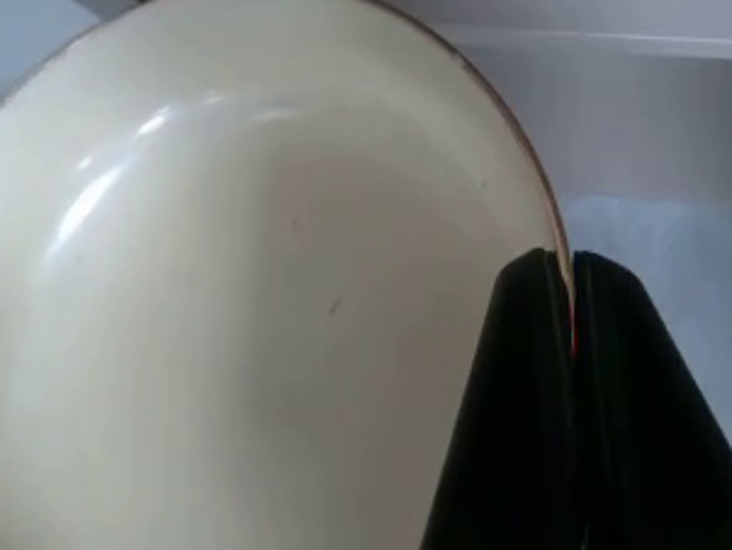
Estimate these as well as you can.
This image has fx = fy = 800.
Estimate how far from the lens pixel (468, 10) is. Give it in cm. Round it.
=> About 36 cm
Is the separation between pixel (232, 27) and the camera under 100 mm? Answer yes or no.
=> No
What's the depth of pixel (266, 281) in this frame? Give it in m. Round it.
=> About 0.19 m
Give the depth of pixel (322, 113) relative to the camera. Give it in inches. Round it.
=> About 7 in
